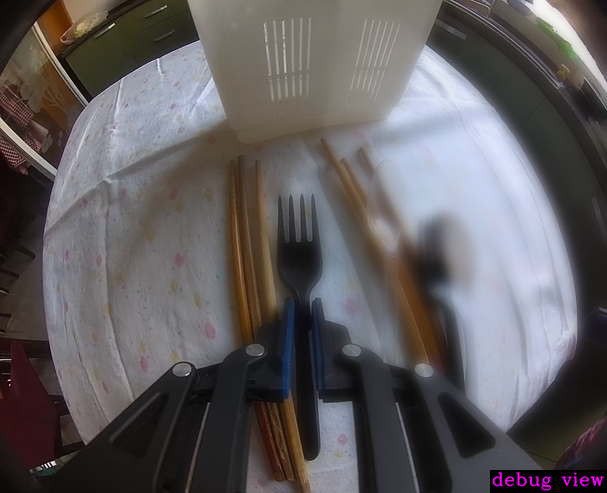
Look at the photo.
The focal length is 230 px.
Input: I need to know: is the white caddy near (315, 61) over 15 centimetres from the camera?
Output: Nope
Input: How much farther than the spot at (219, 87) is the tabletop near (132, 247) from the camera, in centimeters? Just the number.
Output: 3.5
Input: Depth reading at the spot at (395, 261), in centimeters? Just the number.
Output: 13.7
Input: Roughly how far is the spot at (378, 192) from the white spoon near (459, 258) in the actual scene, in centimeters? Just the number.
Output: 7.5
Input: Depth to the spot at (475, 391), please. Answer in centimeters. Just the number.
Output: 11.0
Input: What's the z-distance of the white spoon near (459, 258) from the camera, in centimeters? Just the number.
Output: 13.7
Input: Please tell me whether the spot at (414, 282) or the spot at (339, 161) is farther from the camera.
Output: spot at (339, 161)
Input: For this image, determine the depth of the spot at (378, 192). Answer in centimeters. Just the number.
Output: 14.9
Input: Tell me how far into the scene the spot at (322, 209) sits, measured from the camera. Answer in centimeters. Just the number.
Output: 14.7
